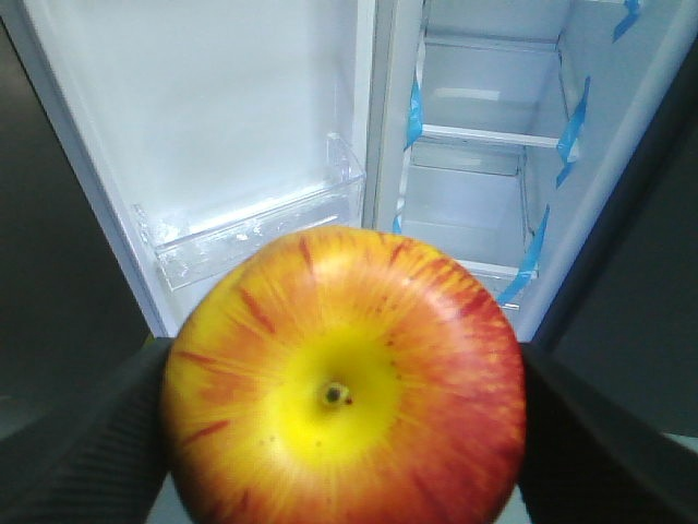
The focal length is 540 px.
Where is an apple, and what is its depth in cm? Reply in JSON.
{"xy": [343, 386], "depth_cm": 9.4}
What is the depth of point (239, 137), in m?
0.64
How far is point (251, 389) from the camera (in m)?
0.10
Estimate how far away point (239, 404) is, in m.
0.09
